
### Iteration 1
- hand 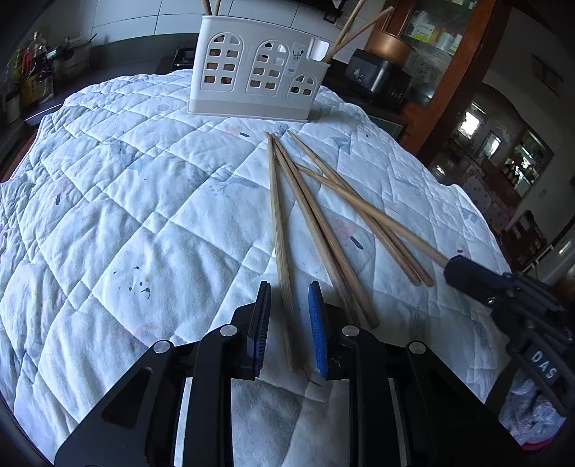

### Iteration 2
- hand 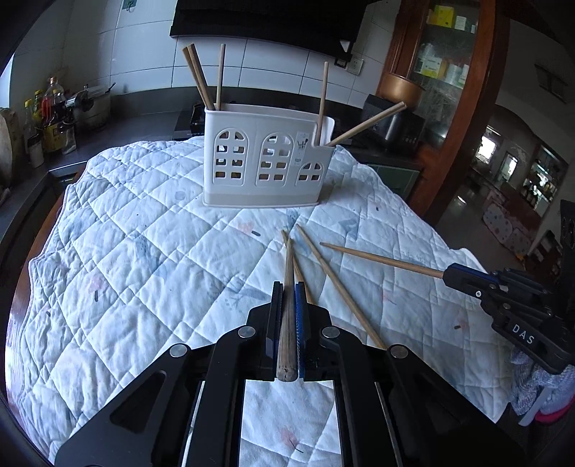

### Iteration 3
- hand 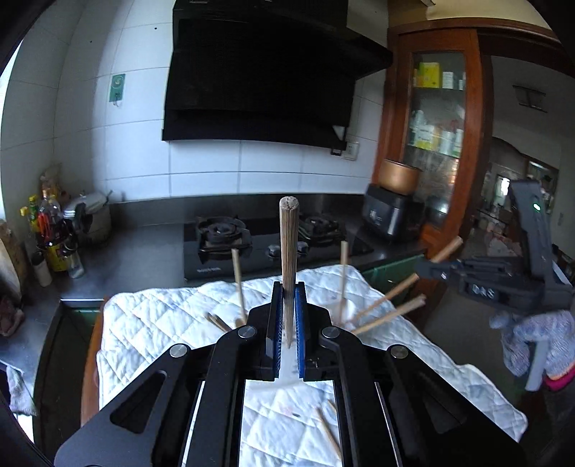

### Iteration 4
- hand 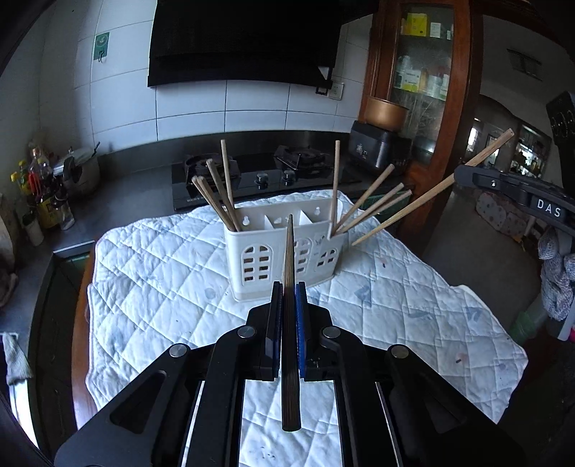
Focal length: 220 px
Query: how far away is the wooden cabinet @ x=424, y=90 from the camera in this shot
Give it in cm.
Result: 87.2 cm.
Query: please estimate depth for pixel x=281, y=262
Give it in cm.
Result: 32.8 cm.
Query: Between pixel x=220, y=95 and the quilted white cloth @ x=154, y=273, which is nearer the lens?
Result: The quilted white cloth @ x=154, y=273.
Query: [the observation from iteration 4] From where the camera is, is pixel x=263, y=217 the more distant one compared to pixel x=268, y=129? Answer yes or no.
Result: No.
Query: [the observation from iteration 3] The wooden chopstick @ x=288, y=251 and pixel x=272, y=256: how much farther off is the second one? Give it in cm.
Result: 68.5 cm.
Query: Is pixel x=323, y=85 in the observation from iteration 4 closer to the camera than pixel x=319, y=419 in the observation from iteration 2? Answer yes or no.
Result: No.
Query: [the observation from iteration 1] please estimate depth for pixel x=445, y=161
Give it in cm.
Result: 351.5 cm.
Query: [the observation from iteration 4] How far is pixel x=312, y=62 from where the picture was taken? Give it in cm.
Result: 86.4 cm.
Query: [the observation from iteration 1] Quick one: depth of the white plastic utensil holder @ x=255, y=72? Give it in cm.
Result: 23.6 cm.
